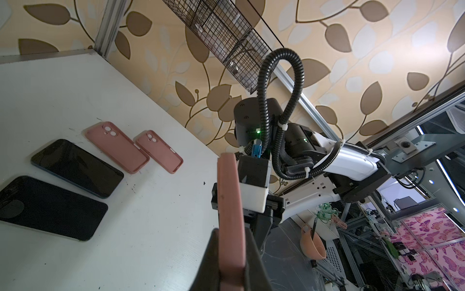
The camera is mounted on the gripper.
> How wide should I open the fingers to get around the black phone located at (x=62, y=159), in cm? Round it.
7 cm.
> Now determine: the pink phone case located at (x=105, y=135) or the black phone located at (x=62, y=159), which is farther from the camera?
The pink phone case.
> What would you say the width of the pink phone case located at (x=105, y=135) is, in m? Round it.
0.07 m.
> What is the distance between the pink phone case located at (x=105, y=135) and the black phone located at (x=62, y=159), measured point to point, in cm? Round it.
11 cm.
